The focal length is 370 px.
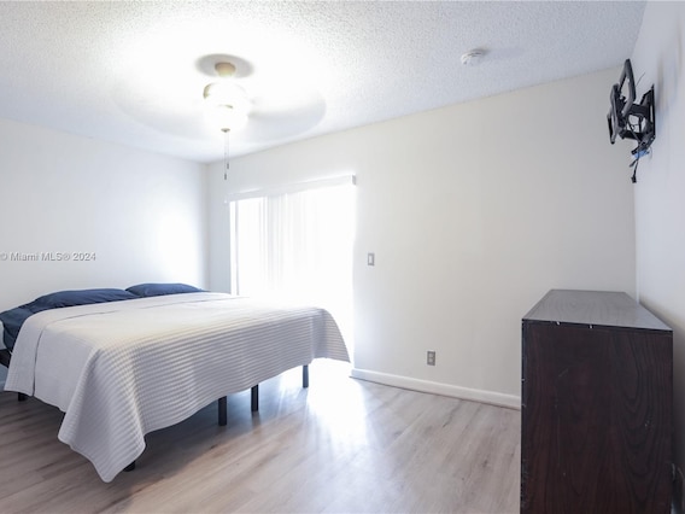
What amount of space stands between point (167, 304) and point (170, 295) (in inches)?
27.2

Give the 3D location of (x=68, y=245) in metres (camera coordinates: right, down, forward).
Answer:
(-2.60, -0.11, 3.34)

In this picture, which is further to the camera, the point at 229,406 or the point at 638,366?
the point at 229,406

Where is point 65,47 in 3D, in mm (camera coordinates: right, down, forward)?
(-1547, -1167, 1970)

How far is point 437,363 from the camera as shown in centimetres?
301

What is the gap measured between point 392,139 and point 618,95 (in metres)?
1.75

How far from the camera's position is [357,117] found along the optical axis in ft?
10.4

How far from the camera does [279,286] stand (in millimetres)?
3988

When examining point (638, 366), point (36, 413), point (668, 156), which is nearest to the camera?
point (638, 366)

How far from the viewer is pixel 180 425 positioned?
7.78 ft

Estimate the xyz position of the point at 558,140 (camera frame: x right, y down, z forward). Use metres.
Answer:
(1.49, -0.80, 2.59)

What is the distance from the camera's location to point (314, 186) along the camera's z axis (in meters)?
3.63

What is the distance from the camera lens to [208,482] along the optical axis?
5.80 feet

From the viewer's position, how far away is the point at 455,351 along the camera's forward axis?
293 centimetres

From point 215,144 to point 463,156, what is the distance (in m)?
2.49

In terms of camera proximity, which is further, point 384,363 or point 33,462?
point 384,363

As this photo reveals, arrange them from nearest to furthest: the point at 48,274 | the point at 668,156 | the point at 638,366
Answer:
the point at 638,366 → the point at 668,156 → the point at 48,274

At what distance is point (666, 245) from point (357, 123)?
242 cm

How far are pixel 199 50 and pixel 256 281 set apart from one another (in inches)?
105

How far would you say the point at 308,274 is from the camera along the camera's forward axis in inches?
148

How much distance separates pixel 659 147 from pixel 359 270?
2231 millimetres

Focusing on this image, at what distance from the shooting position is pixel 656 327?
113 cm
